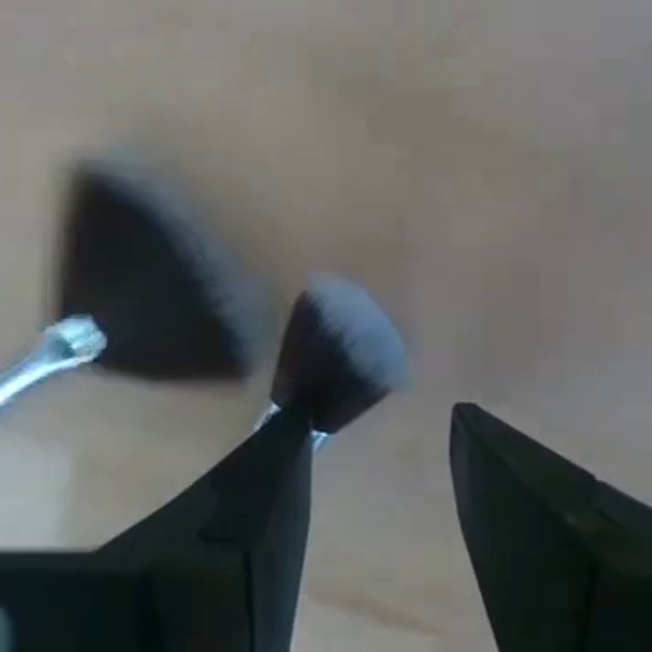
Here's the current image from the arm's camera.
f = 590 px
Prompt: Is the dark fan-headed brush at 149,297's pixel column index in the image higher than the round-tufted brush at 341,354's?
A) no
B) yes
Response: A

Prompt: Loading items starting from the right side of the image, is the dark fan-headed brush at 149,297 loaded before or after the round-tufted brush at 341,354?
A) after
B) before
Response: A

